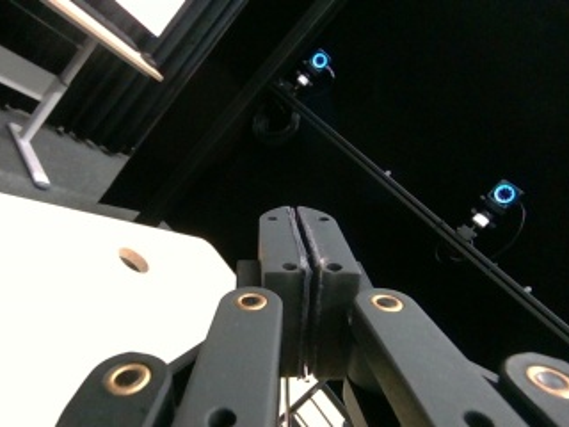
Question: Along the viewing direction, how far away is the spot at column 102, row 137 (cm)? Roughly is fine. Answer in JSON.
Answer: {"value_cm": 235}

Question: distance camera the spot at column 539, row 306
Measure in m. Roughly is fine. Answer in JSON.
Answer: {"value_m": 1.18}

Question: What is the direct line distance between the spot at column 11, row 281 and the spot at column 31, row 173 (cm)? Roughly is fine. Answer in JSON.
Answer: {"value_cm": 159}

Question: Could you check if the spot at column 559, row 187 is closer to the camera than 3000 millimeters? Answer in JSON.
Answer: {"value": true}

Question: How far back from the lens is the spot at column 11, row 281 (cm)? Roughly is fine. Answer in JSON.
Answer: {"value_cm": 32}

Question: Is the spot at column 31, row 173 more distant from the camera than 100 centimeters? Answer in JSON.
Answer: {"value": true}

